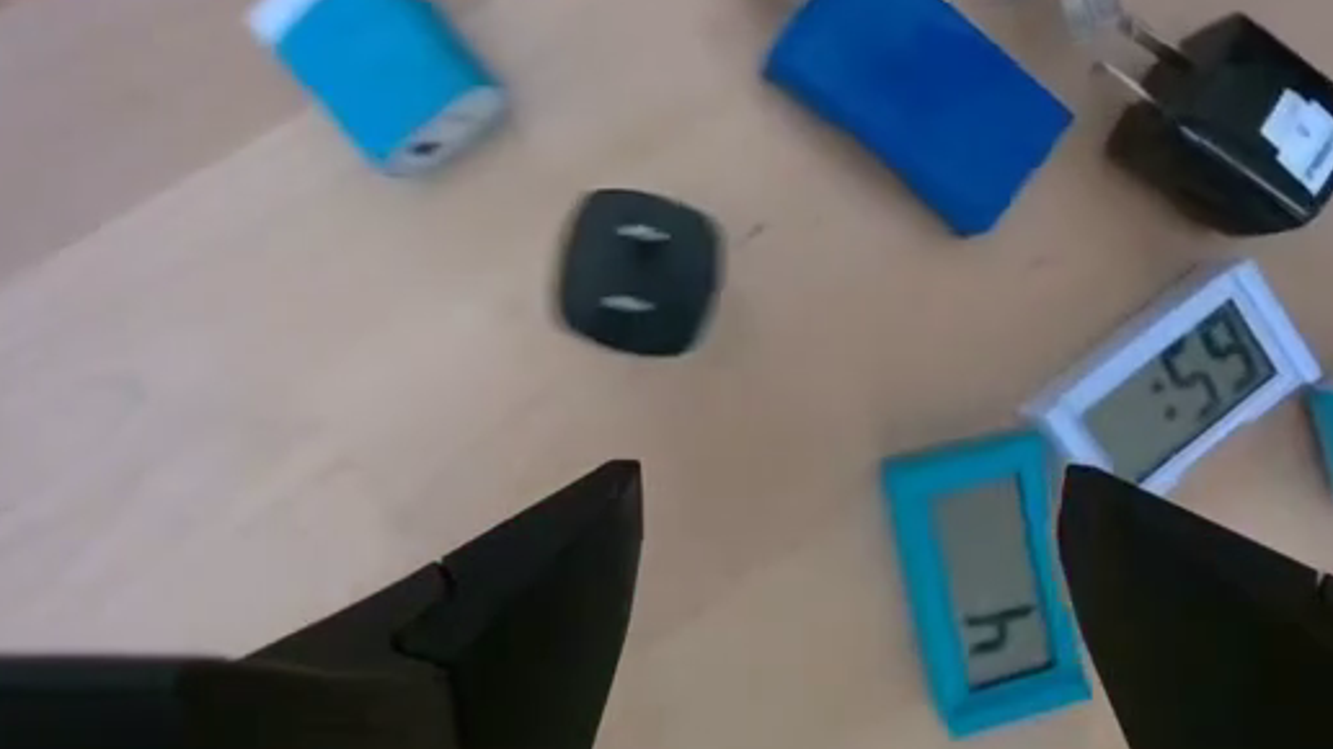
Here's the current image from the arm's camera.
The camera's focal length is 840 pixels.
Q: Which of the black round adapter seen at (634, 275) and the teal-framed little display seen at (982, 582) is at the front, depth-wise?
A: The black round adapter.
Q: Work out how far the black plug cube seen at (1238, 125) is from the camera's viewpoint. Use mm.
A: Approx. 179 mm.
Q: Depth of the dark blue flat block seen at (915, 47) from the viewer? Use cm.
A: Approx. 18 cm.
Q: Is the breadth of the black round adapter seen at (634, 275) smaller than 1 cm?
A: Nope.
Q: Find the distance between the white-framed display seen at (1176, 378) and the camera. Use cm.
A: Approx. 20 cm.
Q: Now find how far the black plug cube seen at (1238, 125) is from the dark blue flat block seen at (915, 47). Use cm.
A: Approx. 7 cm.
